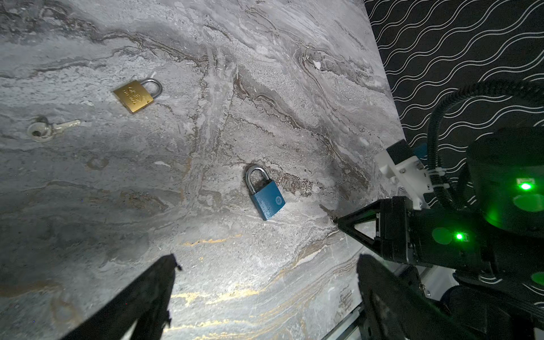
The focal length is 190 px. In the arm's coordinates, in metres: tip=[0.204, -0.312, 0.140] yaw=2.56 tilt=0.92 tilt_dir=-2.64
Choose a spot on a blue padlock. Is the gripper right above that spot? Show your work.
Blue padlock: at (266, 200)
Where the gripper would land: (200, 247)
Error right in the image: about 0.072 m
Error up in the image: about 0.047 m
Image right, in the arm's axes = (cos(yaw), sin(yaw)) = (cos(2.56), sin(2.56)) = (-0.836, 0.549)
Image up, in the arm's axes = (-sin(yaw), cos(yaw)) = (-0.549, -0.836)
Move = error right * image right + error up * image up = 0.072 * (-0.836, 0.549) + 0.047 * (-0.549, -0.836) = (-0.086, 0.000) m
Goal = tip + move = (0.204, -0.312) + (-0.086, 0.000) = (0.118, -0.312) m
Distance to move = sqrt((-0.086)^2 + 0.000^2) = 0.086 m
Lined up (within 0.02 m)? 0.086 >= 0.02, so no
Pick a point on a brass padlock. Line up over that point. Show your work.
Brass padlock: at (135, 95)
Where the gripper would land: (200, 247)
Error right in the image: about -0.079 m
Error up in the image: about 0.133 m
Image right, in the arm's axes = (cos(yaw), sin(yaw)) = (cos(2.56), sin(2.56)) = (-0.836, 0.549)
Image up, in the arm's axes = (-sin(yaw), cos(yaw)) = (-0.549, -0.836)
Move = error right * image right + error up * image up = -0.079 * (-0.836, 0.549) + 0.133 * (-0.549, -0.836) = (-0.007, -0.155) m
Goal = tip + move = (0.204, -0.312) + (-0.007, -0.155) = (0.197, -0.467) m
Distance to move = sqrt((-0.007)^2 + (-0.155)^2) = 0.155 m
Already lined up (within 0.02 m)? 0.155 >= 0.02, so no
